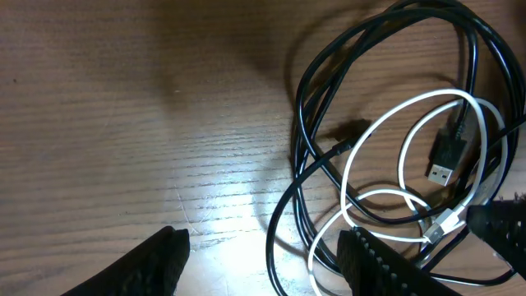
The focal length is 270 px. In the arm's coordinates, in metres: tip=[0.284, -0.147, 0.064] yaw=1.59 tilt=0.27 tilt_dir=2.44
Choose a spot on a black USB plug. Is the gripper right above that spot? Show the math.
Black USB plug: at (449, 152)
Going straight down, the gripper lands at: (241, 172)
Error right in the picture ≈ 0.142 m
Error up in the picture ≈ 0.010 m
Picture right, in the arm's axes = (cos(yaw), sin(yaw)) = (cos(1.59), sin(1.59)) = (-0.019, 1.000)
Picture up, in the arm's axes = (-sin(yaw), cos(yaw)) = (-1.000, -0.019)
Move = error right × picture right + error up × picture up = 0.142 × (-0.019, 1.000) + 0.010 × (-1.000, -0.019) = (-0.013, 0.142) m
Target = tip + move = (0.284, -0.147) + (-0.013, 0.142) = (0.271, -0.005) m
Length of the move = √((-0.013)² + 0.142²) = 0.143 m
Lined up (within 0.02 m)? 0.143 ≥ 0.02, so no
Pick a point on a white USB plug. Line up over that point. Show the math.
White USB plug: at (445, 224)
Going straight down, the gripper lands at: (241, 172)
Error right in the picture ≈ 0.145 m
Error up in the picture ≈ -0.042 m
Picture right, in the arm's axes = (cos(yaw), sin(yaw)) = (cos(1.59), sin(1.59)) = (-0.019, 1.000)
Picture up, in the arm's axes = (-sin(yaw), cos(yaw)) = (-1.000, -0.019)
Move = error right × picture right + error up × picture up = 0.145 × (-0.019, 1.000) + (-0.042) × (-1.000, -0.019) = (0.039, 0.146) m
Target = tip + move = (0.284, -0.147) + (0.039, 0.146) = (0.323, -0.001) m
Length of the move = √(0.039² + 0.146²) = 0.151 m
Lined up to begin with (within 0.02 m)? 0.151 ≥ 0.02, so no
